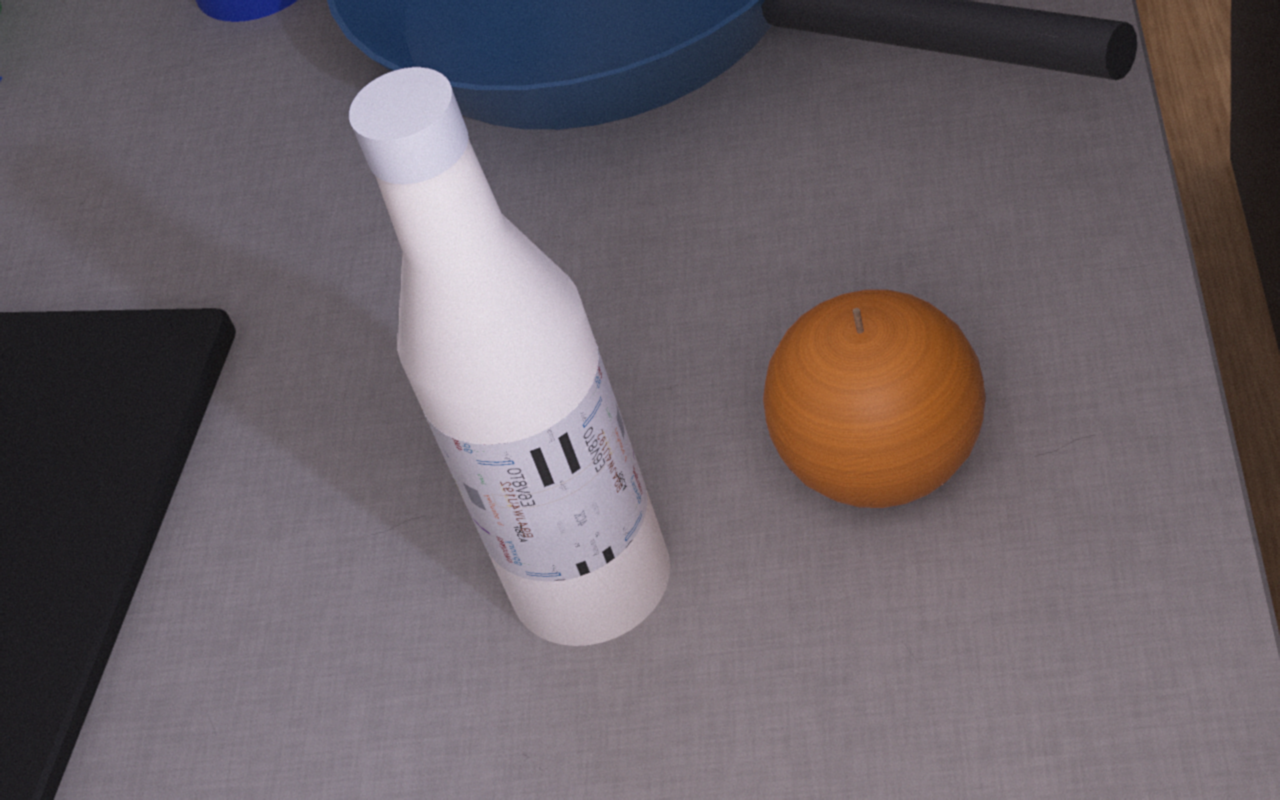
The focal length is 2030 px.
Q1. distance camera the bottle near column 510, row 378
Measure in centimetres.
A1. 61.6cm.

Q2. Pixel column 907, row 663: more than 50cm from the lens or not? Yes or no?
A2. Yes.

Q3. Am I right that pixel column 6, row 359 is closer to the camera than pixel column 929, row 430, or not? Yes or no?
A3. No.

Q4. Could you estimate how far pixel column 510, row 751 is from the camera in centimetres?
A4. 69.8cm.

